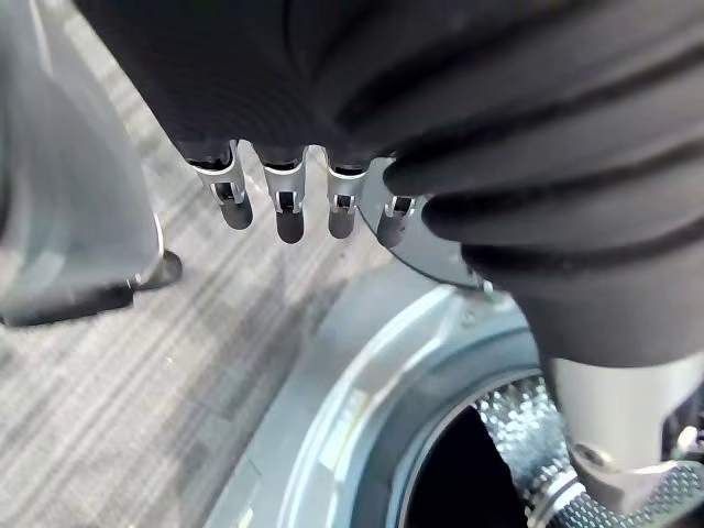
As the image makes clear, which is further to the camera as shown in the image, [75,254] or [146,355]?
[146,355]

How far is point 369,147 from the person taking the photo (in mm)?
77

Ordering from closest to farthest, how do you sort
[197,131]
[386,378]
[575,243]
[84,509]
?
1. [575,243]
2. [197,131]
3. [386,378]
4. [84,509]

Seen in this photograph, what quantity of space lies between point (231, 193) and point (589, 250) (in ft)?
0.45

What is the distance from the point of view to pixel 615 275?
0.222 ft

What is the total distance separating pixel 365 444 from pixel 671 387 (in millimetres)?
258

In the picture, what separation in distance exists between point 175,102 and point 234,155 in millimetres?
46

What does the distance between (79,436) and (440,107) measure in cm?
61.3

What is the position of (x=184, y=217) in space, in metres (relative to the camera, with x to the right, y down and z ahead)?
(-0.275, -0.088, 0.516)

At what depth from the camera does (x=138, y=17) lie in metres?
0.06

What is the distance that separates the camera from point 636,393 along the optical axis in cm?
10.5

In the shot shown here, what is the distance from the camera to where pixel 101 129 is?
19.3 centimetres

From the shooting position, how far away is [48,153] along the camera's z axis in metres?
0.17

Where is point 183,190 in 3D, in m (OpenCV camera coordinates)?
(-0.276, -0.129, 0.516)

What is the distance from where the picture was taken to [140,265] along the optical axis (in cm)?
28.7

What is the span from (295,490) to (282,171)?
0.30 m

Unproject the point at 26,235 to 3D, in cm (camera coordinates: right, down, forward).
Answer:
(-18.3, -2.1, 18.1)

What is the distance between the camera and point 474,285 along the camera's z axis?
0.33 meters

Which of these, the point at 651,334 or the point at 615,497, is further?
the point at 615,497

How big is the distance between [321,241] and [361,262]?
0.286 ft

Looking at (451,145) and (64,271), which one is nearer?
(451,145)

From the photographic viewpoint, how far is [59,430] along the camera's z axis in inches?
17.43

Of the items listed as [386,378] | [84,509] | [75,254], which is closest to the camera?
[75,254]
